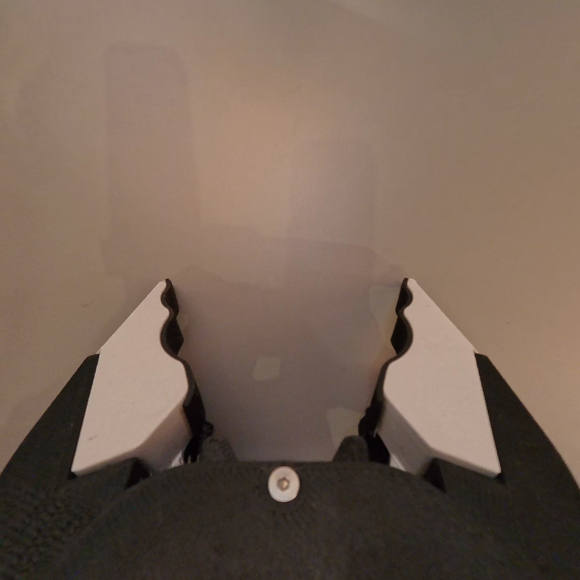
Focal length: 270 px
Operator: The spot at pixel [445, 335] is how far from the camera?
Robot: 9.1cm.
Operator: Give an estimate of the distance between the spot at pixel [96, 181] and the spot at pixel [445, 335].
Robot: 19.9cm.
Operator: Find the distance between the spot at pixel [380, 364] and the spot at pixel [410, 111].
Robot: 15.5cm.
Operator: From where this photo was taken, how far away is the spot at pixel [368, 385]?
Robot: 13.7cm.
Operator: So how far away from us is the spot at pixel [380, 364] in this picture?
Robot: 13.9cm.
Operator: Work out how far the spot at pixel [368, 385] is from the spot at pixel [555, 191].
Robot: 15.8cm.
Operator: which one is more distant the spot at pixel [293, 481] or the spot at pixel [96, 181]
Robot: The spot at pixel [96, 181].
